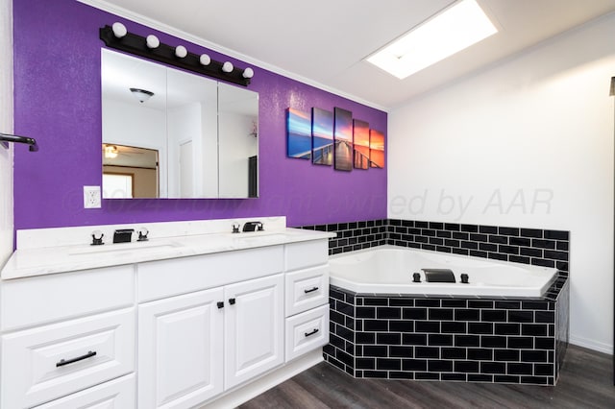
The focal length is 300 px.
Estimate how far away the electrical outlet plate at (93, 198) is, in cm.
162.6
